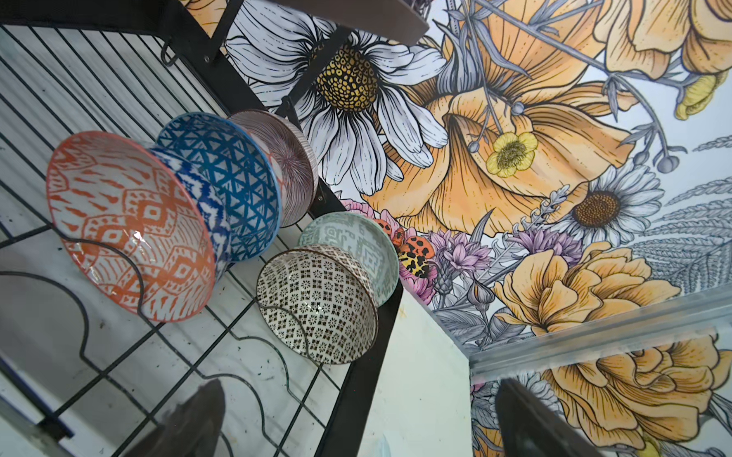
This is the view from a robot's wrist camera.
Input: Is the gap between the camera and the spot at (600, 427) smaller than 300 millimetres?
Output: no
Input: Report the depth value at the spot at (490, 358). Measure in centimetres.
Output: 57.7
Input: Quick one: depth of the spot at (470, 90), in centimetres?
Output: 36.3
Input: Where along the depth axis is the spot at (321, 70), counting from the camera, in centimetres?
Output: 28.0
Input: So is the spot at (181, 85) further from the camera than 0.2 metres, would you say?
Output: yes
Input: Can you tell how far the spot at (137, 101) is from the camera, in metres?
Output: 0.280
